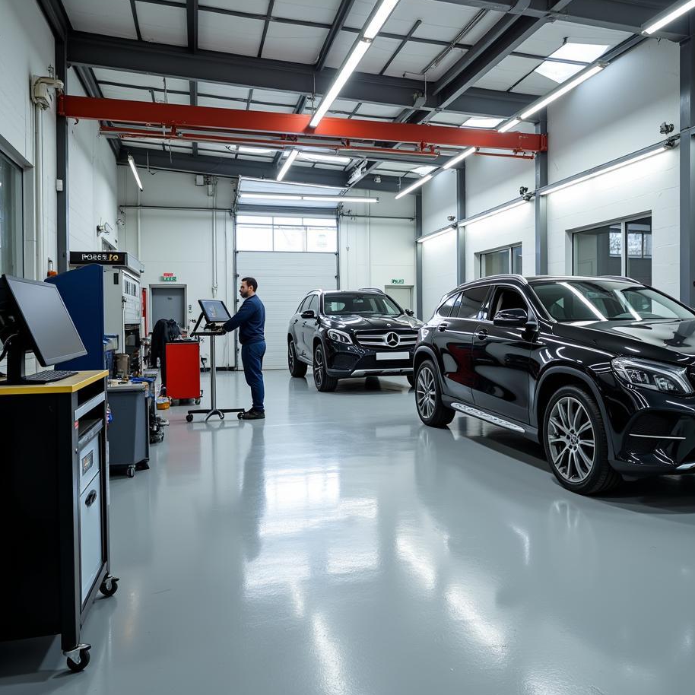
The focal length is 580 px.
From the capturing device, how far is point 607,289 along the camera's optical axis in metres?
4.59

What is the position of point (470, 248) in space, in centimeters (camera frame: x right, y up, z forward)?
(287, 232, 1344)

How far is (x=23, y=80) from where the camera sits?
630cm

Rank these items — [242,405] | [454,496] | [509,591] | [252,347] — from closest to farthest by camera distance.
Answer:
1. [509,591]
2. [454,496]
3. [252,347]
4. [242,405]

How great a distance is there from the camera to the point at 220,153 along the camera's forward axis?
13897 mm

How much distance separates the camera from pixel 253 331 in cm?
675

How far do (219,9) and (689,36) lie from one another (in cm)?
587

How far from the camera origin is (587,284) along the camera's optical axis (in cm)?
466

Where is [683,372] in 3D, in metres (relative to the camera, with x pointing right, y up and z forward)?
(1.88, -0.14, 3.22)

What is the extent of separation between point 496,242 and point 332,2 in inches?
256

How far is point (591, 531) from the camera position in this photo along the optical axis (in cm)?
308

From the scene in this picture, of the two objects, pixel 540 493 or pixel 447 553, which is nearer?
pixel 447 553

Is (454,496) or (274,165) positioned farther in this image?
(274,165)

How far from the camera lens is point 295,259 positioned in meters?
15.6

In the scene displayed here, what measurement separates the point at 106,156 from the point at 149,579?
1156cm

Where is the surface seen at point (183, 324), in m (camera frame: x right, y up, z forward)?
(-4.25, 0.60, 15.01)

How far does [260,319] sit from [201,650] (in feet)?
16.4

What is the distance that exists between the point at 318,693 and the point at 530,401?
2860 millimetres

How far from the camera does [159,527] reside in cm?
327

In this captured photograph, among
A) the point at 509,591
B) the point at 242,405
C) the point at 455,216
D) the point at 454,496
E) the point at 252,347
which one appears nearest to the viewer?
the point at 509,591

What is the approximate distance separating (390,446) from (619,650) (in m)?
3.35

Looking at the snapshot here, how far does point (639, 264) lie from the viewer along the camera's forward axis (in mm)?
8523
